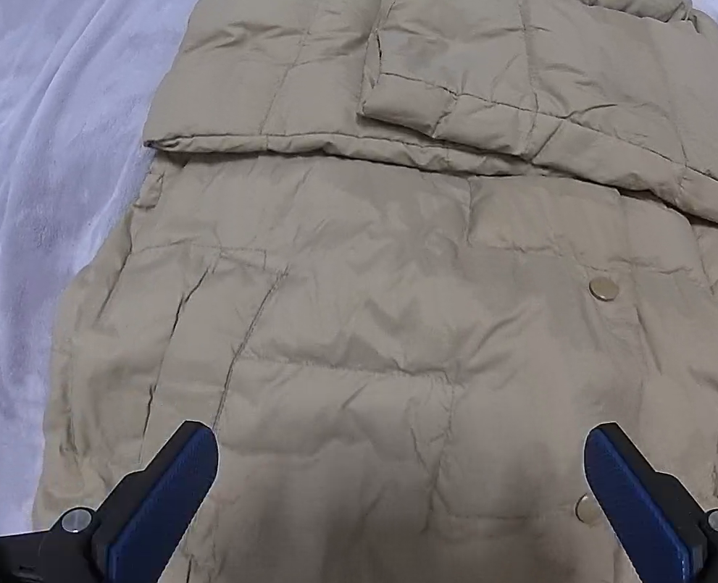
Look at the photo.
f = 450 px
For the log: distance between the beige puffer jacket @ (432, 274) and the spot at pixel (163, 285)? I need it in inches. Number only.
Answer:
5.3
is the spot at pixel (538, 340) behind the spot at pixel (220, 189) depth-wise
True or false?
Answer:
False.
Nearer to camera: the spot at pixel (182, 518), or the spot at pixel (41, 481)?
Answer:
spot at pixel (182, 518)
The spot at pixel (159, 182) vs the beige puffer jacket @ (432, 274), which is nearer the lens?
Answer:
beige puffer jacket @ (432, 274)
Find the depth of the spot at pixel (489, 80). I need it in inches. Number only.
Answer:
9.5
